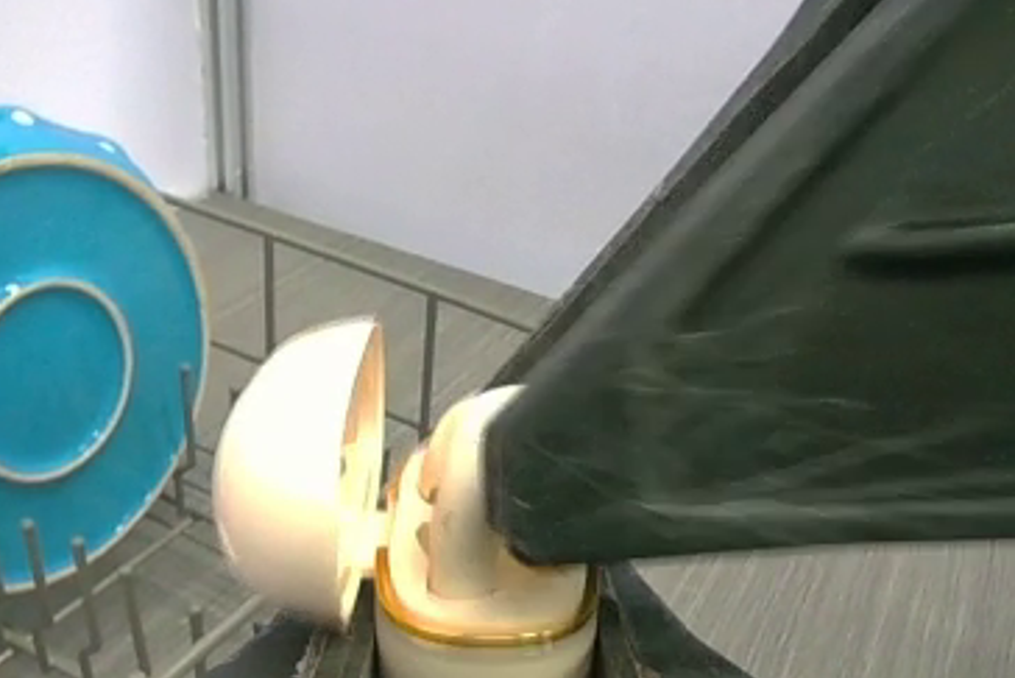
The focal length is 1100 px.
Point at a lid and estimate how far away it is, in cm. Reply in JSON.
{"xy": [299, 447], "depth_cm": 9.8}
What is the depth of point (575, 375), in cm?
8.4
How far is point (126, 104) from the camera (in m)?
0.851
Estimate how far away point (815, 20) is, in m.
0.122
